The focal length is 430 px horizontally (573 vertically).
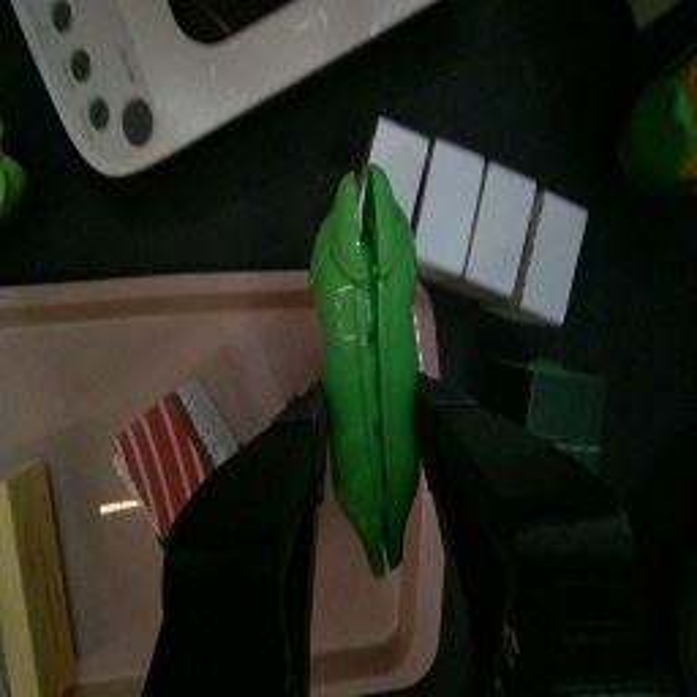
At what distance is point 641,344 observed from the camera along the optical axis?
20.4 centimetres

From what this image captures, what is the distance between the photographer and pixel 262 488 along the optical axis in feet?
0.27

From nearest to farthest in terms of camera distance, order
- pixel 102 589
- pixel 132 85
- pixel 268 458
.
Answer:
pixel 268 458 < pixel 132 85 < pixel 102 589

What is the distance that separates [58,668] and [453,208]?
20.6cm

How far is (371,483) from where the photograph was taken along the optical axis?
11.9 centimetres

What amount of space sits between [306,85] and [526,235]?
0.10 metres

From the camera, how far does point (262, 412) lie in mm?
185

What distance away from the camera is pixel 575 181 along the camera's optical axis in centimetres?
19.9

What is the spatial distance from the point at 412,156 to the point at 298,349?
0.249 feet

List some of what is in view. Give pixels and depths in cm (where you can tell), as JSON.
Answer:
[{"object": "pink tray", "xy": [110, 355], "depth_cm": 17.9}, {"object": "green pea pod", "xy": [366, 355]}]

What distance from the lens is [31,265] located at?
0.570ft

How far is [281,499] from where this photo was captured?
0.263 feet

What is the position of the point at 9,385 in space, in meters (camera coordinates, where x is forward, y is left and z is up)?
(0.175, 0.141, -0.012)

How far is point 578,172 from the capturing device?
19.9 centimetres

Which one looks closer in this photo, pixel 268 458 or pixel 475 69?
pixel 268 458

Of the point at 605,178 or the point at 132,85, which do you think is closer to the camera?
the point at 132,85

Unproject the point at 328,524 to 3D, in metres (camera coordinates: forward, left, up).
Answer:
(0.192, 0.010, -0.060)

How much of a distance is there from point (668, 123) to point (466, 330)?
0.319ft
